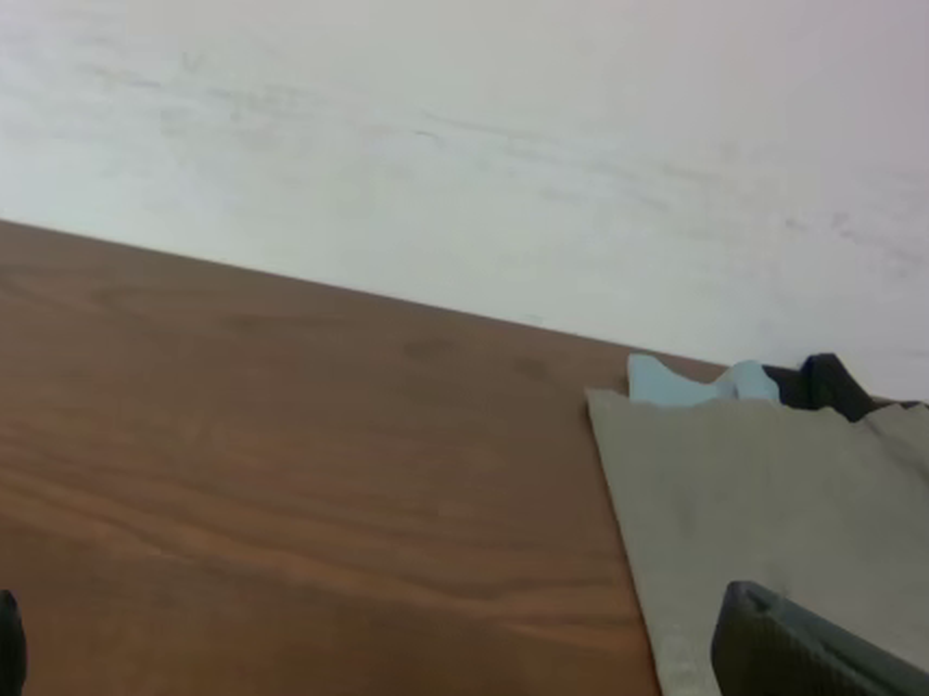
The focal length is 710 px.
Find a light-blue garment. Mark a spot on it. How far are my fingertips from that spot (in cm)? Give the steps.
Where the fingertips would meet: at (361, 645), depth ≈ 9.5 cm
Light-blue garment: at (660, 389), depth ≈ 53.3 cm
Ahead = object depth − fingertip depth = 53.3 − 9.5 = 43.8 cm
Right of the fingertips ≈ 22.6 cm
Down from the fingertips ≈ -3.4 cm
Straight-line distance = √(ahead² + right² + down²) = √(43.8² + 22.6² + (-3.4)²) = 49.4 cm
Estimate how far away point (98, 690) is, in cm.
26.1
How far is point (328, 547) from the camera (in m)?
0.345
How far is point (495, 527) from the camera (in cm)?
37.8
